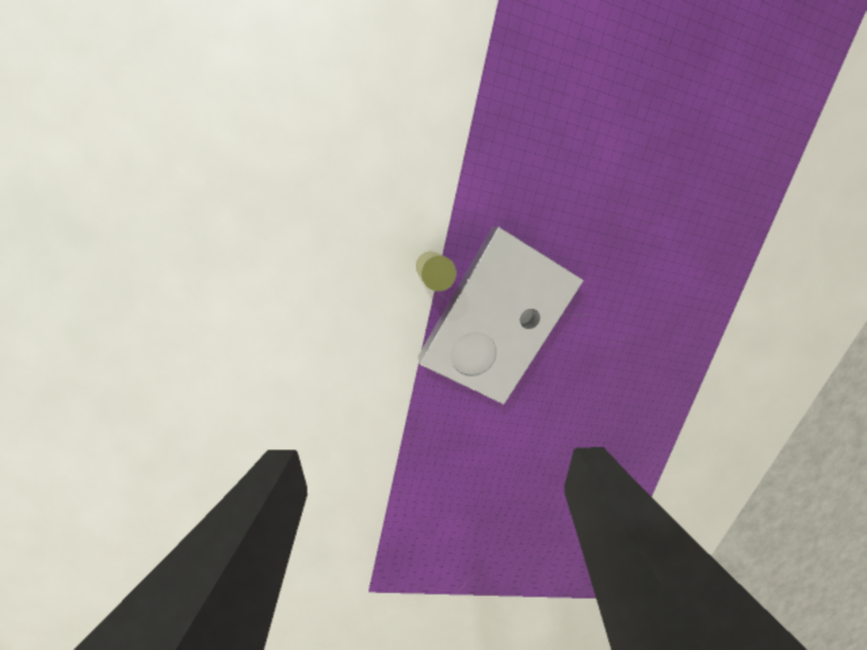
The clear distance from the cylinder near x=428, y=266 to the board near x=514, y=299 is 1.6 cm.
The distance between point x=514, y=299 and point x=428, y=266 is 8.2 cm.
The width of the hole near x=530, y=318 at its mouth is 1.7 cm.
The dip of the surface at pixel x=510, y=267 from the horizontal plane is 0 deg.
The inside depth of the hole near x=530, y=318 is 1.5 cm.
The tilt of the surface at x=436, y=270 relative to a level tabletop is 0 deg.
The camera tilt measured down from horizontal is 72 deg.
